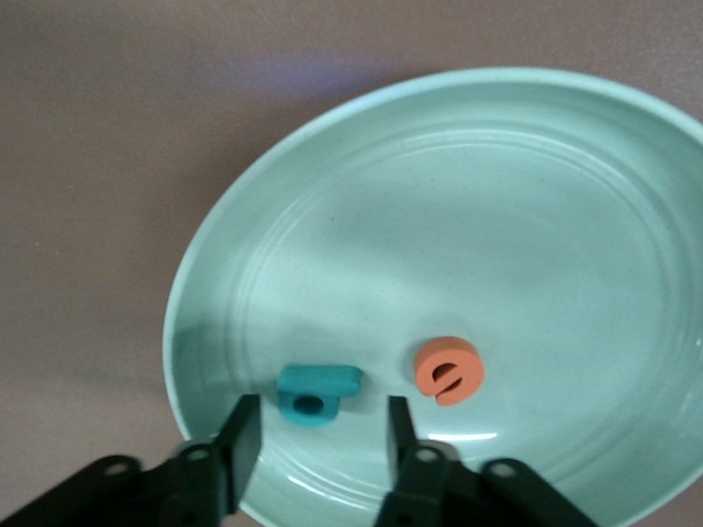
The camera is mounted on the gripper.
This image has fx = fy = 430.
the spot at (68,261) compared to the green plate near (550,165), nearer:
the green plate near (550,165)
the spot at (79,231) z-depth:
147 mm
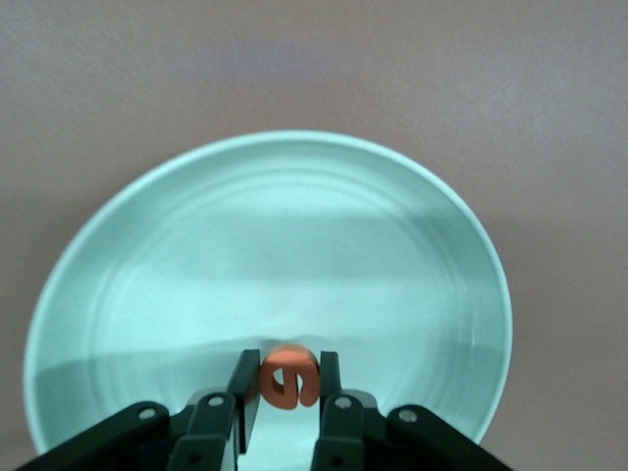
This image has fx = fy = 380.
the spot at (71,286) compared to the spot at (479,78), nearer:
the spot at (71,286)
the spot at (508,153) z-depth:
184 mm
